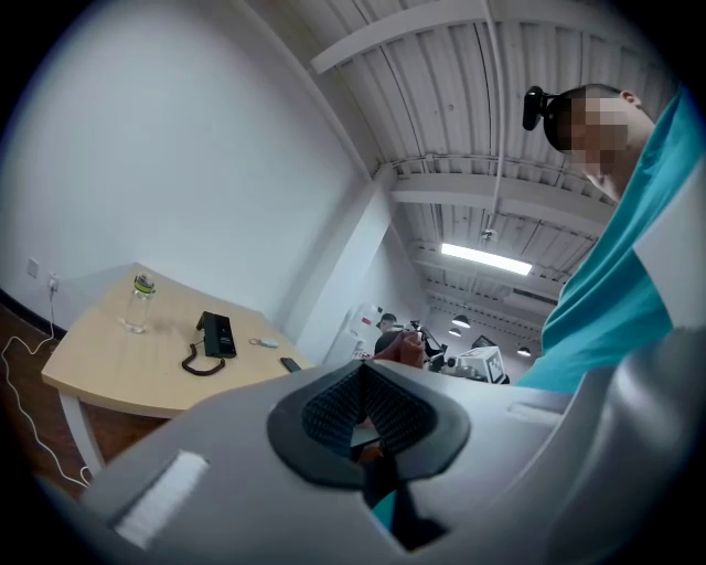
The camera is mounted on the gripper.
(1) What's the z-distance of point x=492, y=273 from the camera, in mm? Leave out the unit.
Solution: 2729
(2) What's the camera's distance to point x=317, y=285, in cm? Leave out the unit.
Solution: 157.9
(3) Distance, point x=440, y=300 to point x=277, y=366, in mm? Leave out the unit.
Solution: 5642
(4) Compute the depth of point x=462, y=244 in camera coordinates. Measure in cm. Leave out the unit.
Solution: 275.3
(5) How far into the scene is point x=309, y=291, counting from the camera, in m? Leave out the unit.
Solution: 1.593
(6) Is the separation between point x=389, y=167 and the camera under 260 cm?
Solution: yes
